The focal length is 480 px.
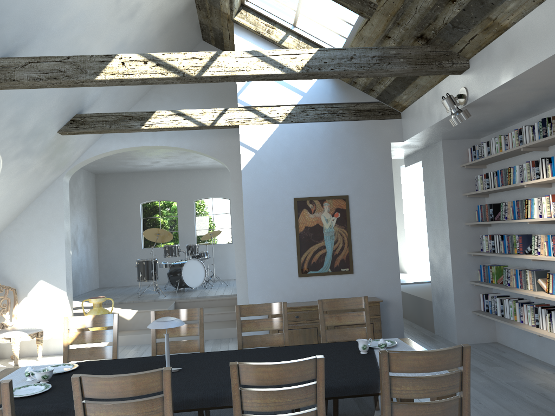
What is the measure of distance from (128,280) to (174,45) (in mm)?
7275

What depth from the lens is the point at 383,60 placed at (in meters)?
4.54

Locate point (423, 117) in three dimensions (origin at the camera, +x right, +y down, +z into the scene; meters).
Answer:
(1.76, -1.10, 5.81)

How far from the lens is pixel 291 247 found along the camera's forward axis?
6334 millimetres

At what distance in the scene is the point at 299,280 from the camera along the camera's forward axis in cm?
632

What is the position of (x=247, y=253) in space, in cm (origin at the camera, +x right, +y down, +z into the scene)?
(-39, 60, 629)

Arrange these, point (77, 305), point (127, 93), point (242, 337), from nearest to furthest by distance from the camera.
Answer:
point (242, 337) → point (127, 93) → point (77, 305)

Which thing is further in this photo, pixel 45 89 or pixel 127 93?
pixel 127 93

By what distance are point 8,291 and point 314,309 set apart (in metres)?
4.59

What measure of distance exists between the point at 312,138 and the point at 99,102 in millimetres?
2928

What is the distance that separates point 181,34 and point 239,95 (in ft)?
4.59

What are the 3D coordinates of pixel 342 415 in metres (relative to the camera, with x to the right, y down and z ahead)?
(0.38, 1.20, 2.77)

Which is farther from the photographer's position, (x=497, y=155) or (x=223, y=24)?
(x=223, y=24)

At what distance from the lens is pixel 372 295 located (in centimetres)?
638

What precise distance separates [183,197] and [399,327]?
25.3 ft

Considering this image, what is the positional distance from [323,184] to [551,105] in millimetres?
2758

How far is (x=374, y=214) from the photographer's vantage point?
21.1ft

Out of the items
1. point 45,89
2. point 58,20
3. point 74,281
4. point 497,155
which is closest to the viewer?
point 58,20

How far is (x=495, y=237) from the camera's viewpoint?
6001 millimetres

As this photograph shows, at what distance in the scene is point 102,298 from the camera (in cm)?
773

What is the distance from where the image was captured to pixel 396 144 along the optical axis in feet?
22.1

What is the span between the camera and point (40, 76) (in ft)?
14.1

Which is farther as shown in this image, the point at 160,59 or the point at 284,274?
the point at 284,274
